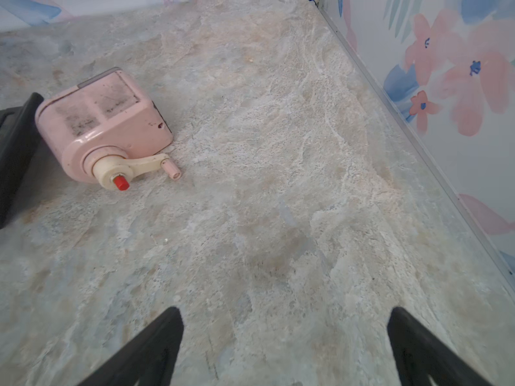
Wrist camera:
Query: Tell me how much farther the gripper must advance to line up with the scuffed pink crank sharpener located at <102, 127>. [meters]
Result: 0.122m in the pointing direction.
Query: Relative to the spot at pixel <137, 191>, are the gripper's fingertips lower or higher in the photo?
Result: In the photo, the gripper's fingertips appear lower than the spot at pixel <137, 191>.
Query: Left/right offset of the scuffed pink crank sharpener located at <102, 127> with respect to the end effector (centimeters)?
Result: 15.5cm to the left to line up with the scuffed pink crank sharpener located at <102, 127>.
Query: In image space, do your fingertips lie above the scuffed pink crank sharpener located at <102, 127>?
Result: No.
